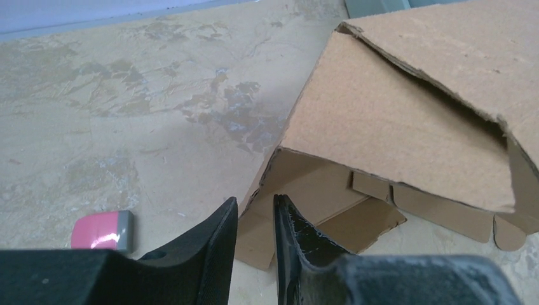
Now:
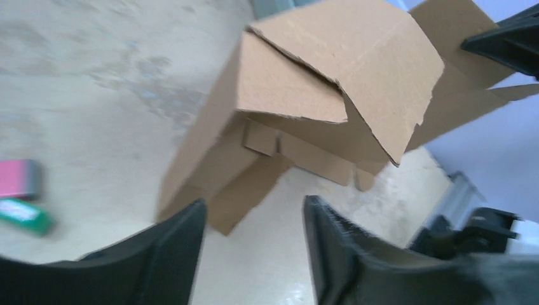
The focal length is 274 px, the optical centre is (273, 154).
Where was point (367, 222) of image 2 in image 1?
[514, 289]
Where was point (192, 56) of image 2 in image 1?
[282, 78]
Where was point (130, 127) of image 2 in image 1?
[219, 166]
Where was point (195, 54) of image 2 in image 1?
[285, 75]
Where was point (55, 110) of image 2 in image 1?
[149, 151]
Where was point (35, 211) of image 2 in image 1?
hidden
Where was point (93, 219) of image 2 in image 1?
hidden
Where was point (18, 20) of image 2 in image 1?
[122, 61]
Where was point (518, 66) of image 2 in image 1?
out of view
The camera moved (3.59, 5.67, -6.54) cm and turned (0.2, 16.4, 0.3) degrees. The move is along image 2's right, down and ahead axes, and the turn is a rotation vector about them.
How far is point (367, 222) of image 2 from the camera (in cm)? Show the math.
Match in image 1: (514, 289)
Lens distortion: small
With the camera's turn undone = (514, 289) rotated by (-0.2, -16.4, -0.3) degrees = (401, 266)
Disparity in y = 266 - 222 = 44 px
Pixels from centre = 266 - 154 = 112 px
Depth = (focal length * move down - pixels from centre * move ahead) / disparity = (274 * 5.67 - 112 * (-6.54)) / 44 = (1553.58 - (-732.48)) / 44 = 2286.06 / 44 = 52.0 cm
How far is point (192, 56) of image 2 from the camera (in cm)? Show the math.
Match in image 1: (282, 78)
Lens distortion: small
With the camera's turn undone = (282, 78) rotated by (-0.2, -16.4, -0.3) degrees = (202, 77)
Disparity in y = 77 - 56 = 21 px
Pixels from centre = 77 - 154 = -77 px
Depth = (focal length * move down - pixels from centre * move ahead) / disparity = (274 * 5.67 - (-77) * (-6.54)) / 21 = (1553.58 - 503.58) / 21 = 1050 / 21 = 50.0 cm
